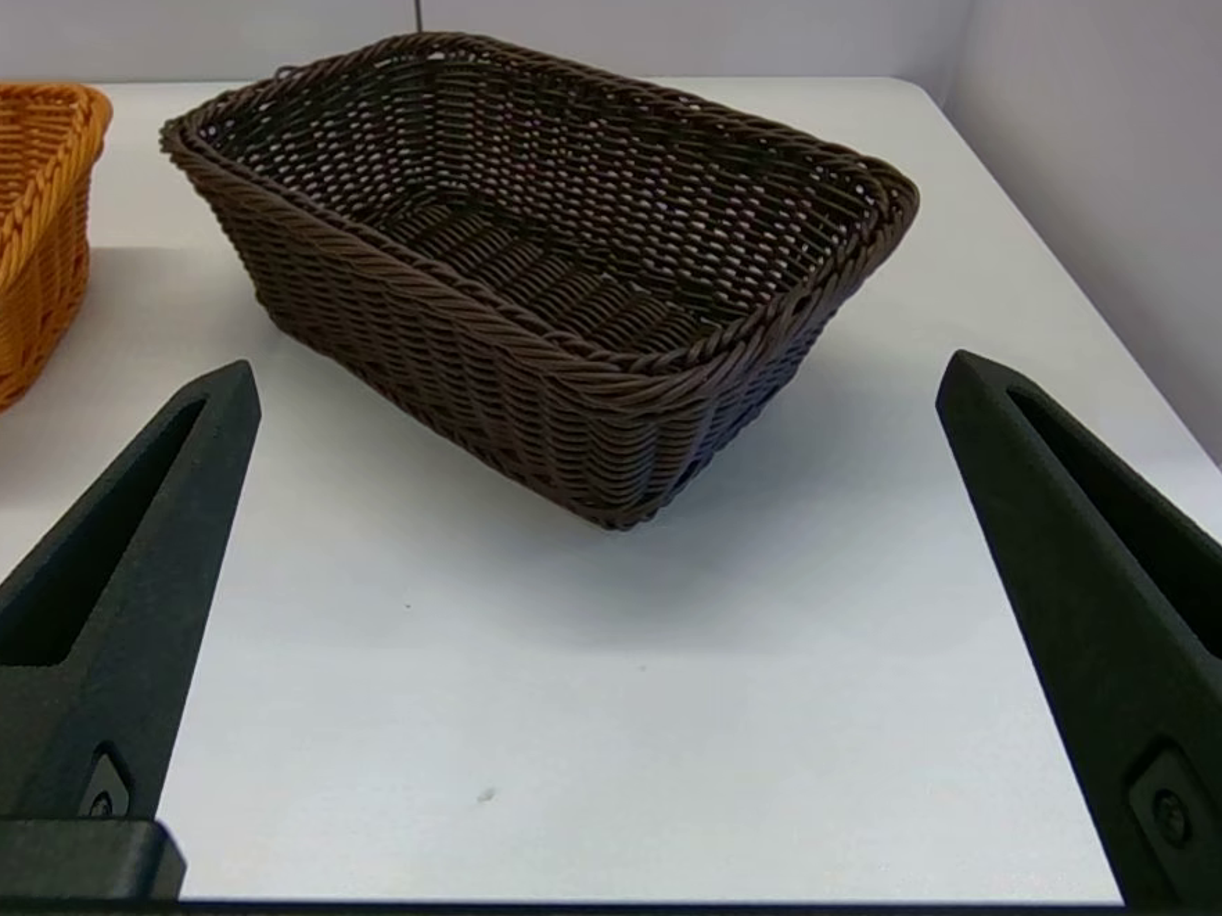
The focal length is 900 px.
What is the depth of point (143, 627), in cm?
8.7
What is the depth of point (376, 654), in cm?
35.2
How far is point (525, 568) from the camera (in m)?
0.383
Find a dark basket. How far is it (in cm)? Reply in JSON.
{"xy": [617, 494], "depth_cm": 37.1}
